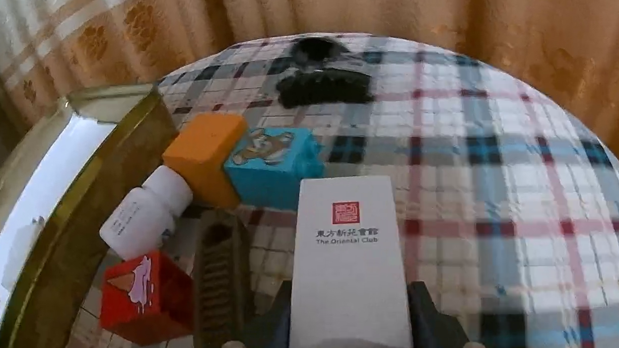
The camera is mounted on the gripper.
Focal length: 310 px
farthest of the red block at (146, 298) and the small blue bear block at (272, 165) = small blue bear block
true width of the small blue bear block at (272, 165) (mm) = 51
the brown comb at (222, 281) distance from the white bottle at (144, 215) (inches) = 2
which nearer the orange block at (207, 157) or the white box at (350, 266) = white box
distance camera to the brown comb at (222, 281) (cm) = 13
